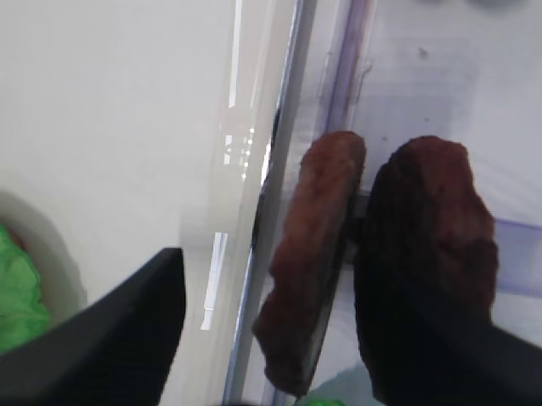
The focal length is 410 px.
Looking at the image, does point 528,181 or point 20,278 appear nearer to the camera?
point 20,278

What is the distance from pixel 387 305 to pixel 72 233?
0.152 m

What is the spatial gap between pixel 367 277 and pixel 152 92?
0.415ft

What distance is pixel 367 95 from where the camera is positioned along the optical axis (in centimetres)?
18.9

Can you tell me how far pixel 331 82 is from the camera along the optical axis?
0.188 metres

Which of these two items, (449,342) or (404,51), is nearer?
(449,342)

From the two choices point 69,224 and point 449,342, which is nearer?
point 449,342

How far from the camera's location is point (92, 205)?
191mm

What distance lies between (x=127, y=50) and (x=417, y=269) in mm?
148

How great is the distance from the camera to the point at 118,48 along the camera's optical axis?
0.596 feet

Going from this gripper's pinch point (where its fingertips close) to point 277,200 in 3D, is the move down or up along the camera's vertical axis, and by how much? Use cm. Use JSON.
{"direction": "up", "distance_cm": 2.0}

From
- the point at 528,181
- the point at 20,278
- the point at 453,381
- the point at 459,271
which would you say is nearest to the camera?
the point at 453,381

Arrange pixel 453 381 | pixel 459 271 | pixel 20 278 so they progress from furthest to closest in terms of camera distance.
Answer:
1. pixel 20 278
2. pixel 459 271
3. pixel 453 381

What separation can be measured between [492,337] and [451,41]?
0.151 m

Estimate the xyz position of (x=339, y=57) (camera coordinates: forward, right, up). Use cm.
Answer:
(18.6, 2.9, 5.9)

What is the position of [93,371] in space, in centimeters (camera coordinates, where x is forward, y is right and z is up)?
(6.4, -2.7, -2.8)

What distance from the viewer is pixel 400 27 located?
185 millimetres

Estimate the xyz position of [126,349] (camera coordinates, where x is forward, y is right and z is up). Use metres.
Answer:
(0.078, -0.028, -0.030)

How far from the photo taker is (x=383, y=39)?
18.5 cm

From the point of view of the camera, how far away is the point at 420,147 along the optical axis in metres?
0.134

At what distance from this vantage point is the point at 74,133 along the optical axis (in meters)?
0.186

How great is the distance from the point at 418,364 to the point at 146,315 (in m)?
0.057

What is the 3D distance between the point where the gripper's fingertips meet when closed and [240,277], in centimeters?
7.8

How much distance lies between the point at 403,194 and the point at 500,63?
0.097 meters

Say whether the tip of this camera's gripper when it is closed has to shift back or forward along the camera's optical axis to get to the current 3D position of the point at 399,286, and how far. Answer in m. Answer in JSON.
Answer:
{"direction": "back", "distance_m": 0.029}

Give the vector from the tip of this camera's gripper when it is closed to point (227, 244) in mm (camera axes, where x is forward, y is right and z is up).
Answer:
(72, -21, -1)

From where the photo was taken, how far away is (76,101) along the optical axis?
18.4 centimetres
